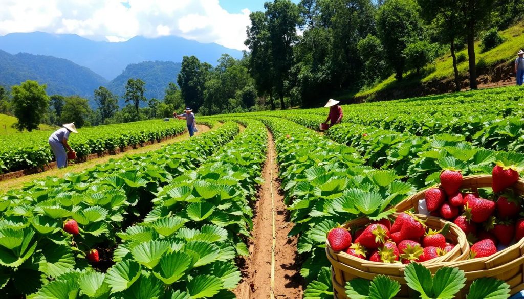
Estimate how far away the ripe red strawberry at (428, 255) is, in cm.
64.2
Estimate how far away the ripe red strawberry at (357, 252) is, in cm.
66.1
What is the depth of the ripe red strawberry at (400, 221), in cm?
70.9
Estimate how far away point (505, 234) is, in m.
0.66
